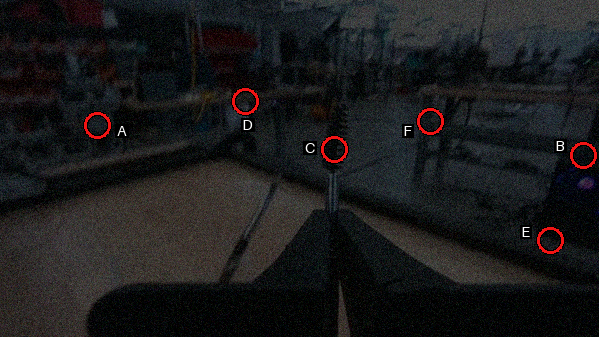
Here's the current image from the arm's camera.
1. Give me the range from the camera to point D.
2.41 meters
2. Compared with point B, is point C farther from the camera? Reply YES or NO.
NO
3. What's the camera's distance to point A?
1.79 meters
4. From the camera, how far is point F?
2.52 meters
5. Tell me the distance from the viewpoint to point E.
1.87 meters
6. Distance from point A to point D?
1.03 meters
